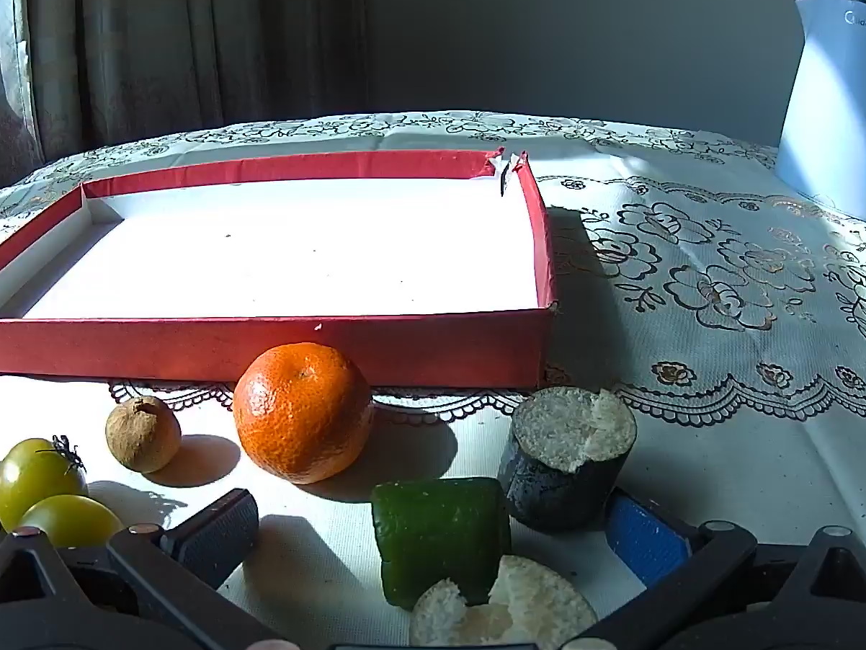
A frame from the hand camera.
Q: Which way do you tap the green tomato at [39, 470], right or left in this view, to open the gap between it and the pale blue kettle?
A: left
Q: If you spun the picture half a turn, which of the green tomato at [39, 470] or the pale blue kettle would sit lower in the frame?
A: the pale blue kettle
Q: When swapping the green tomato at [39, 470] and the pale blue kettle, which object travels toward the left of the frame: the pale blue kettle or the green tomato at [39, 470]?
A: the pale blue kettle
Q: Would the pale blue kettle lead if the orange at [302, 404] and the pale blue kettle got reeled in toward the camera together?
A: no
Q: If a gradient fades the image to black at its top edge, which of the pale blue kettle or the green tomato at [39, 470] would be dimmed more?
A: the pale blue kettle
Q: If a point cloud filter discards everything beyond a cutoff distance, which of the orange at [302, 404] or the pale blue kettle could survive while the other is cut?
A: the orange
